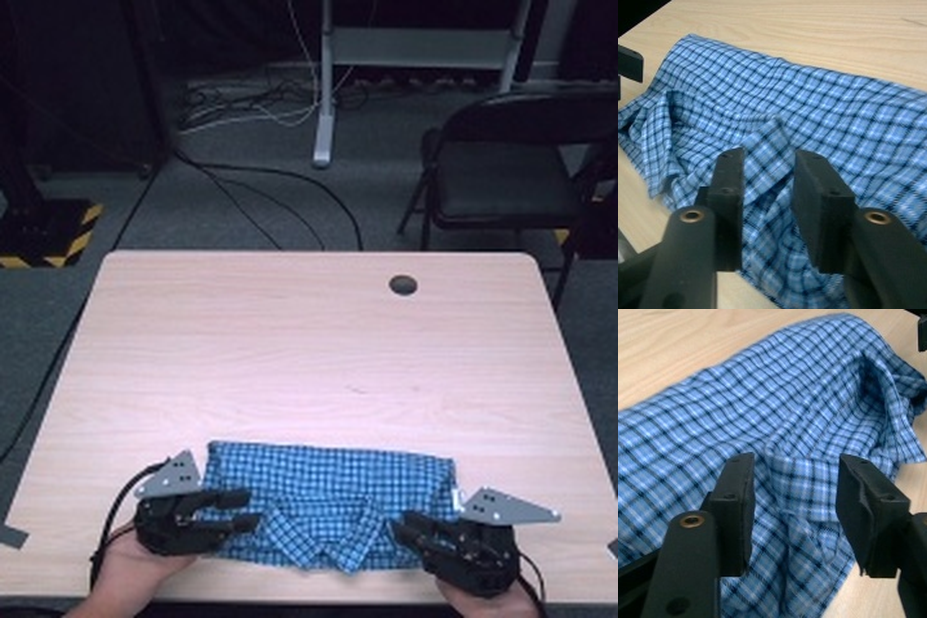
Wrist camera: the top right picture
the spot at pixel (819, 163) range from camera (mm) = 98
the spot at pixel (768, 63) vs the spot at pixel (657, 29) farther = spot at pixel (657, 29)
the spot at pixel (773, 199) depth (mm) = 179
